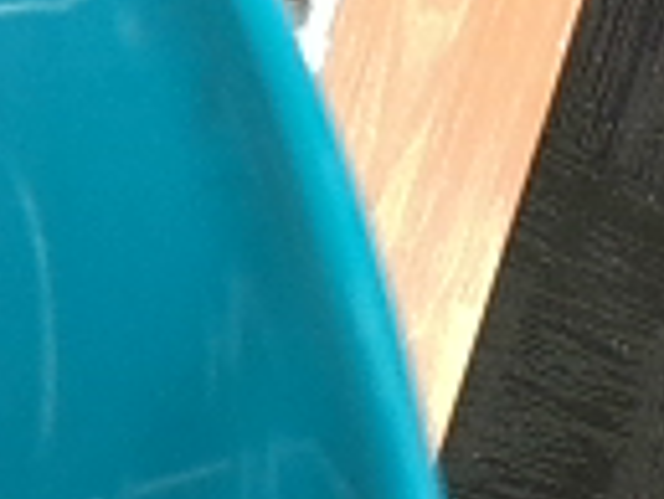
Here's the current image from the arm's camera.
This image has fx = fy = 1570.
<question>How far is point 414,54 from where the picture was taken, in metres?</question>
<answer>0.38</answer>
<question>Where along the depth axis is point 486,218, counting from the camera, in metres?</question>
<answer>0.40</answer>
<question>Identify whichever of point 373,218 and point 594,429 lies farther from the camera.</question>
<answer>point 594,429</answer>
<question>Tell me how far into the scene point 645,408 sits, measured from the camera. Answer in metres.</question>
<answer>1.58</answer>
